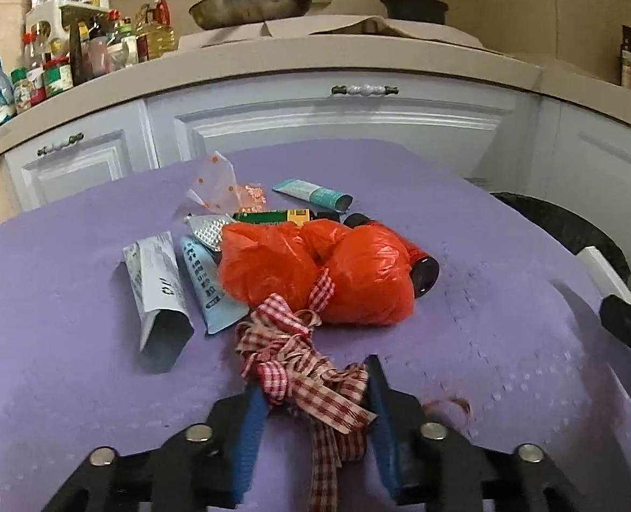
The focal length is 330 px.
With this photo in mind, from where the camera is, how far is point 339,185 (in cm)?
30.3

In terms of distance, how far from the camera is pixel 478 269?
0.605 feet

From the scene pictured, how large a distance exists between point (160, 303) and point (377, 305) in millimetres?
89

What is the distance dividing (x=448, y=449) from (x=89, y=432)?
136 mm

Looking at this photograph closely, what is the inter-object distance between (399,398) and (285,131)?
1.814 ft

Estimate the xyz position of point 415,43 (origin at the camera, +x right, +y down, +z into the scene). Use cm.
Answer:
(17.2, -37.7, 47.5)

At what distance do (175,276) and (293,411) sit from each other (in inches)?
3.74

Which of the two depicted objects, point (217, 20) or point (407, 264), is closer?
point (407, 264)

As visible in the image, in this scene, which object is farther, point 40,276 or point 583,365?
point 40,276

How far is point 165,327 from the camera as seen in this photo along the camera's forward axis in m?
0.13

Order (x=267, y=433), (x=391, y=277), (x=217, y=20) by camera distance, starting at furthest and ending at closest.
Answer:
(x=217, y=20) > (x=391, y=277) > (x=267, y=433)

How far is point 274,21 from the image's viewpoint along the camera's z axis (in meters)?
0.57

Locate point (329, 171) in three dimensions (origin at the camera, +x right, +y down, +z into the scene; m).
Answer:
(0.014, -0.089, 0.340)

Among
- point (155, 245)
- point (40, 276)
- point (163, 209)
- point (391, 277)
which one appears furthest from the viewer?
point (163, 209)

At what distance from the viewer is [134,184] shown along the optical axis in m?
0.38

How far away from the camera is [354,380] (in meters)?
0.10

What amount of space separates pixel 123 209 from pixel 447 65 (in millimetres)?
567

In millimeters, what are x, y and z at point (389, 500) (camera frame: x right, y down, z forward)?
(24, 77, 82)

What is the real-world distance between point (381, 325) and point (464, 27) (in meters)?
1.25

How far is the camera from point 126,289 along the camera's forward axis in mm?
184

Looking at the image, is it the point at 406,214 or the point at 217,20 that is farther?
the point at 217,20

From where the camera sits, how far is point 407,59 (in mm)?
492

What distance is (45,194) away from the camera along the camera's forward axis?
52.9 centimetres
